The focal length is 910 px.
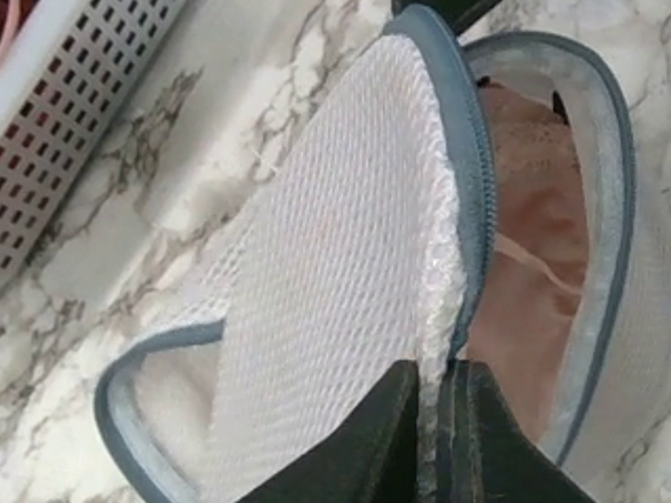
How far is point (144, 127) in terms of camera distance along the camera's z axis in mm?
456

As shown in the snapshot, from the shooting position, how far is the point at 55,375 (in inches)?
17.15

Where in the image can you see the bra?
[531, 243]

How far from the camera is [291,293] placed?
21.8cm

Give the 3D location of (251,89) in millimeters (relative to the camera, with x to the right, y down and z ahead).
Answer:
(-38, -76, 441)

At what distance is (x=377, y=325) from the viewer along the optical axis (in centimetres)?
17.5

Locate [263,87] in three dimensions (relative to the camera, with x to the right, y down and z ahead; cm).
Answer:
(-3.2, -7.7, 43.9)

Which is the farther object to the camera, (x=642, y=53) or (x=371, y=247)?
(x=642, y=53)

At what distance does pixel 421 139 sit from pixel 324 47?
0.869 feet

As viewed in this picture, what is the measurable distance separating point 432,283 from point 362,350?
2.7cm

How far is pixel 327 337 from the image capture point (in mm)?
195

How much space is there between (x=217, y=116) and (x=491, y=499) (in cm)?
37.5

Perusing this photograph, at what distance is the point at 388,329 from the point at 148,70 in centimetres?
32.6

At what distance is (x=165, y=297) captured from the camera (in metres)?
0.427

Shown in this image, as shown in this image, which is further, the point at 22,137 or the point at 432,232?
the point at 22,137

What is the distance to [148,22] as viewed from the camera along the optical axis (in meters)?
0.434

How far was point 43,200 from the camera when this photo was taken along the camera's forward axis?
43.3 cm
